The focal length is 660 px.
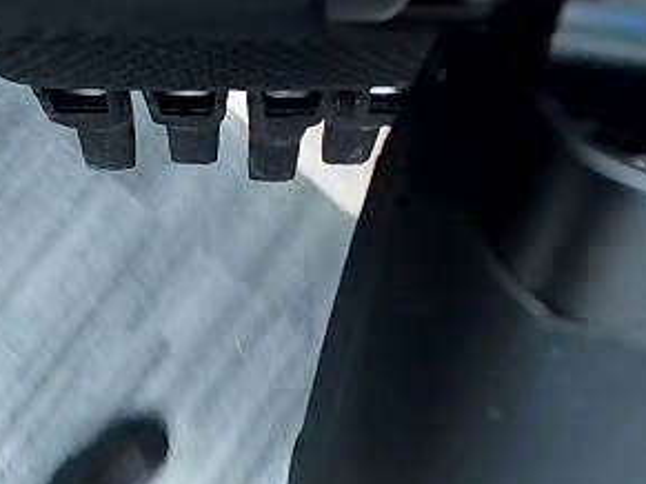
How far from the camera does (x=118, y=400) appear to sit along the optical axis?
0.574 metres

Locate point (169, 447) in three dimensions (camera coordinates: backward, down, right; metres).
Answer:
(-0.593, 0.191, -0.142)

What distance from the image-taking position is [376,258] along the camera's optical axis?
59 millimetres

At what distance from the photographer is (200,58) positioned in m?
0.075

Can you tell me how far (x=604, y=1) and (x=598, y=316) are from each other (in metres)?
0.022

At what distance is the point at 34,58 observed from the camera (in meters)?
0.074

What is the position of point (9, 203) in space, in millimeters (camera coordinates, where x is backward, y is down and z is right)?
(-542, -34, -269)

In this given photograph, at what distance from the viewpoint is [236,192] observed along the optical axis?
25.14 inches

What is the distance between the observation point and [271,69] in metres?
0.077

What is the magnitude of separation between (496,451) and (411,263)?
0.63 inches

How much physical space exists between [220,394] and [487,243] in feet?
1.963

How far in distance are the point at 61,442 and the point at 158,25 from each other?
57.0cm

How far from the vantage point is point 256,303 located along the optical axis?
2.109 feet

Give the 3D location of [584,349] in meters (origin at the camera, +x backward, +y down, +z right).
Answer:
(-0.050, 0.008, 0.018)

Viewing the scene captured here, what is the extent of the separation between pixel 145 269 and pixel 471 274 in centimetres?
56.9

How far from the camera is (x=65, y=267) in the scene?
55.9 centimetres

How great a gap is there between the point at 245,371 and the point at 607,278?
606mm

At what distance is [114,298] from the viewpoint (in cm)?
57.7
